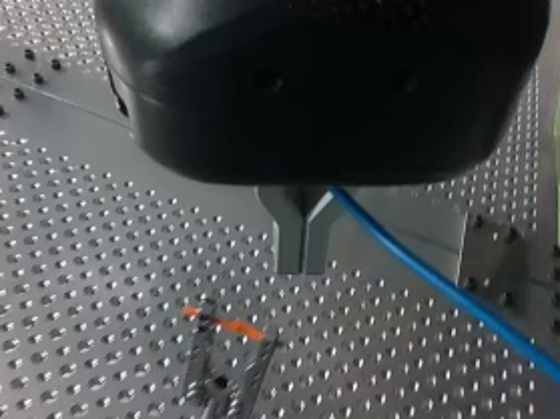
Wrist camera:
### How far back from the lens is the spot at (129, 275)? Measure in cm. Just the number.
43.3

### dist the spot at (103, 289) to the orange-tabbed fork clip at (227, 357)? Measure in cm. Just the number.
10.0

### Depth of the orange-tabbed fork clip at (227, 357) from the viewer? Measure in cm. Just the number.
40.1

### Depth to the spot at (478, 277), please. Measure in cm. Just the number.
50.3

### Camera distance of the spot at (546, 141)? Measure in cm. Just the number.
68.4

